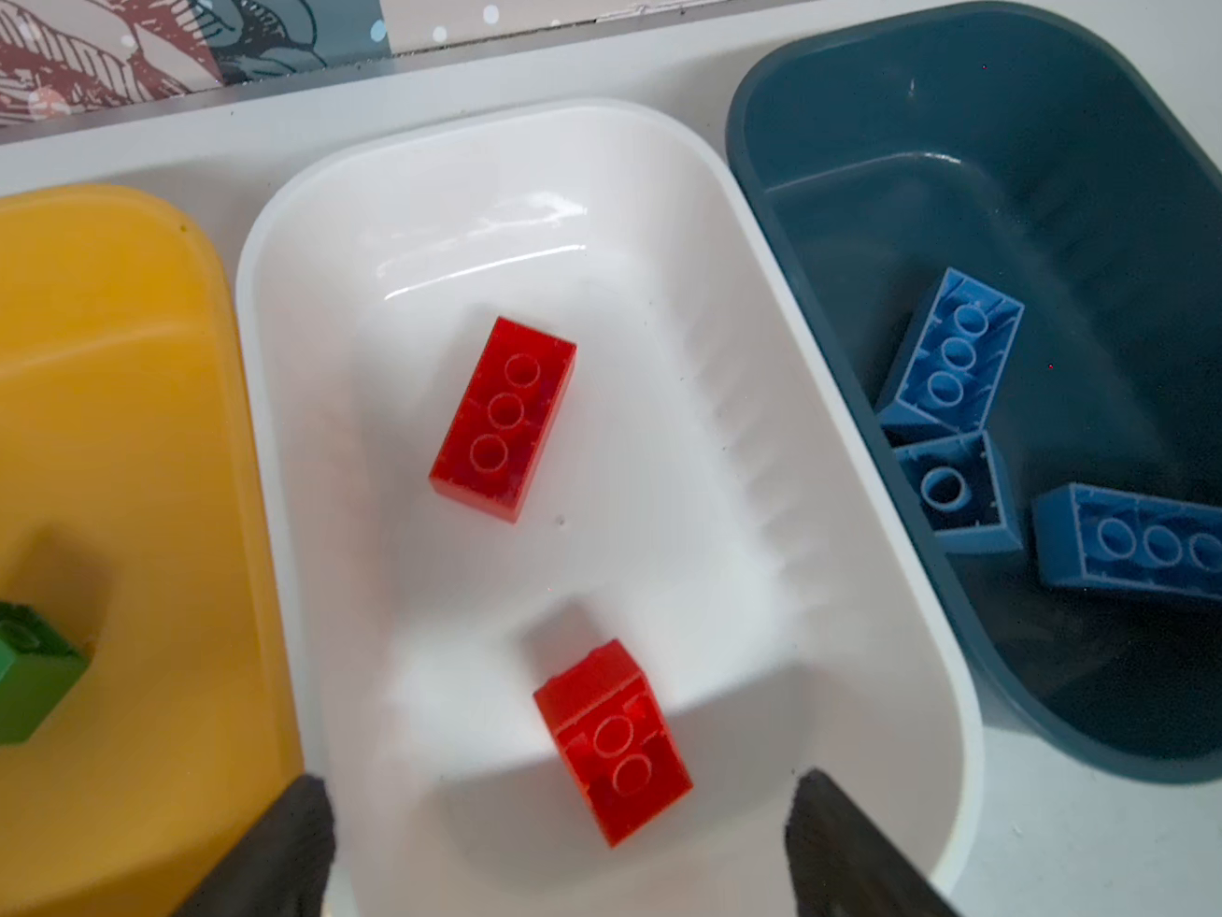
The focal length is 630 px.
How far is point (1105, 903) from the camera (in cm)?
20.3
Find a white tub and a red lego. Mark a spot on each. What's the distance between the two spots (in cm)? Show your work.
White tub: pixel (705, 537), depth ≈ 23.4 cm
Red lego: pixel (600, 709), depth ≈ 18.6 cm
Offset across the image ≈ 5.9 cm
Depth offset = 23.4 - 18.6 = 4.8 cm
Straight-line distance = √(offset across the image² + depth offset²) = √(5.9² + 4.8²) = 7.6 cm
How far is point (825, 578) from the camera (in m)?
0.203
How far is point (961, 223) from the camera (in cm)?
28.5
